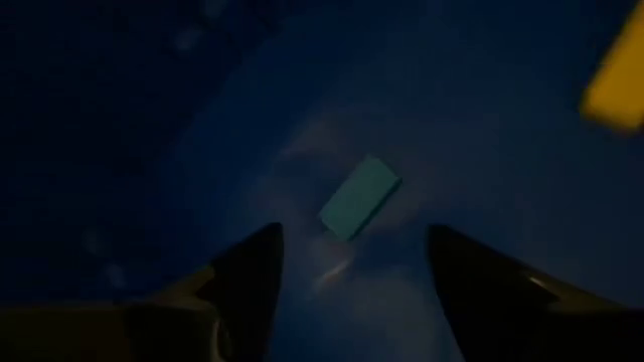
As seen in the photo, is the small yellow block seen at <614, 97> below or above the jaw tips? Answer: Above
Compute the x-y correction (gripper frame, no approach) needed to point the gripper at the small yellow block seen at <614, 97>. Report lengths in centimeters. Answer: Right: 16.0 cm / up: 3.6 cm
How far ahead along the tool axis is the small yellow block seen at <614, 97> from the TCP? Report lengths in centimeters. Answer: 10.0 cm
